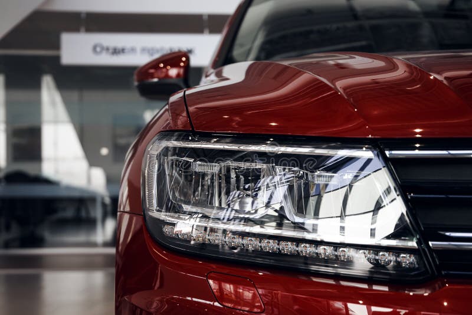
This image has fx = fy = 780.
The red side mirror cap has a depth from the camera of 8ft.
